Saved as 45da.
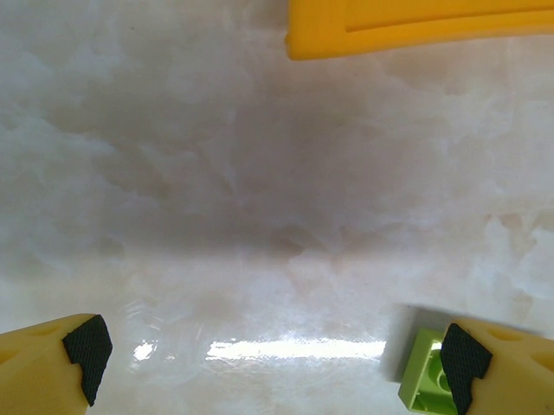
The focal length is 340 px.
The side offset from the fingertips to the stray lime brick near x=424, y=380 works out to 6.3 centimeters right.
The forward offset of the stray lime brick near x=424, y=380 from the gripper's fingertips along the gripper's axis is 2.7 centimeters.
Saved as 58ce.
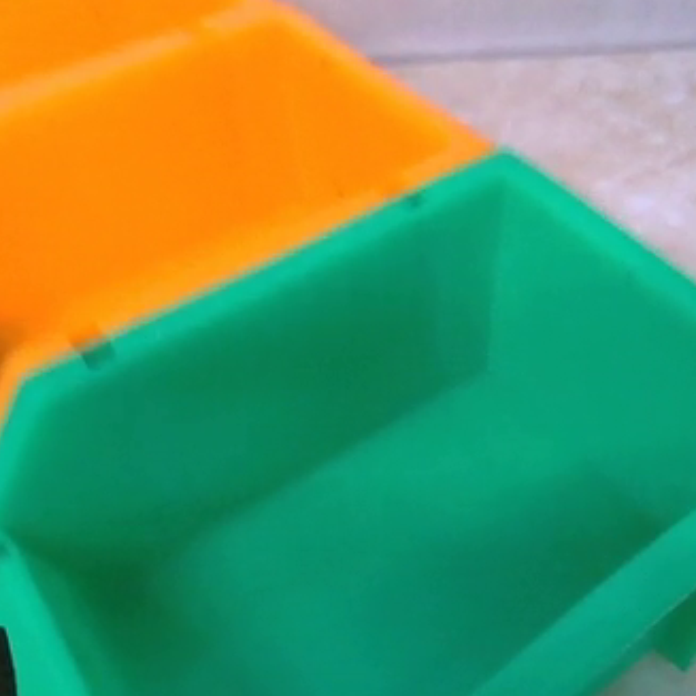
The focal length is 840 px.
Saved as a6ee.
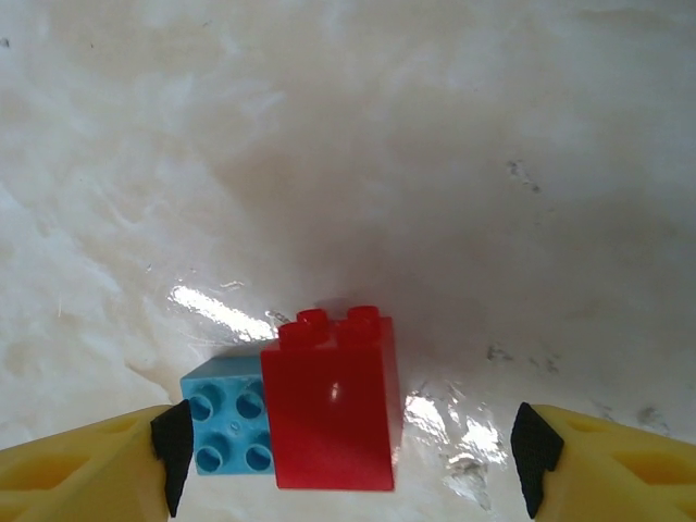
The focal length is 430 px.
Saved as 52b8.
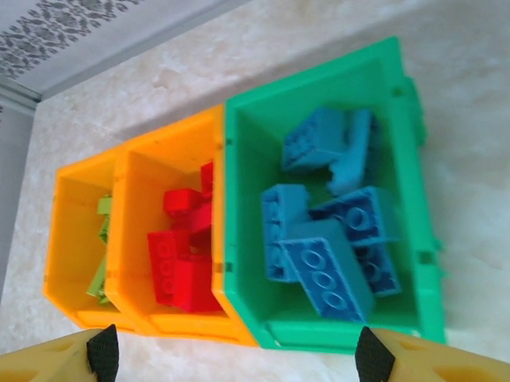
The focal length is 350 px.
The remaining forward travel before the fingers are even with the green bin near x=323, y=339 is 9.7 centimeters.
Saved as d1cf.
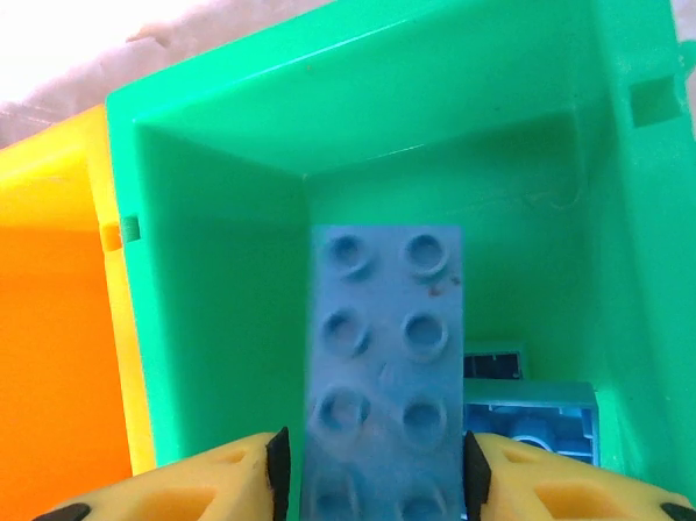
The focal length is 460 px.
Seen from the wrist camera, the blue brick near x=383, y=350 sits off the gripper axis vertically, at 2.2 centimeters up.
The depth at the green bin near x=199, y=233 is 12.5 centimeters.
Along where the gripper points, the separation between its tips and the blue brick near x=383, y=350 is 0.7 centimeters.
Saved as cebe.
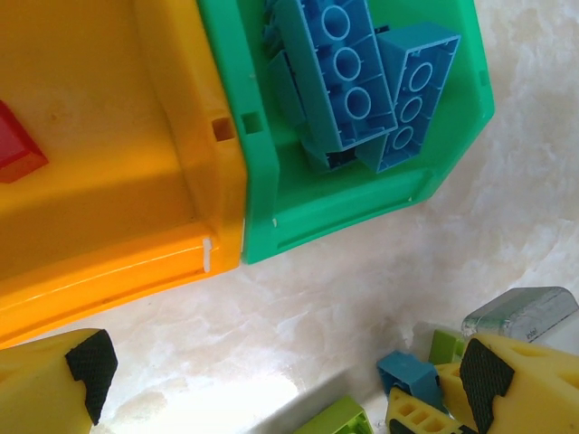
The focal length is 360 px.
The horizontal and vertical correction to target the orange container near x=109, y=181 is 8.7 centimeters left and 1.3 centimeters up.
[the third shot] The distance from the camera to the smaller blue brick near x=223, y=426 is 12.9 centimeters.
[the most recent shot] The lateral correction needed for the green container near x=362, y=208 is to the right.
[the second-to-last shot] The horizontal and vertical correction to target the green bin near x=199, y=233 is 4.8 centimeters left and 3.0 centimeters up.
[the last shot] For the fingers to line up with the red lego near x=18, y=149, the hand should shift 10.5 centimeters left.
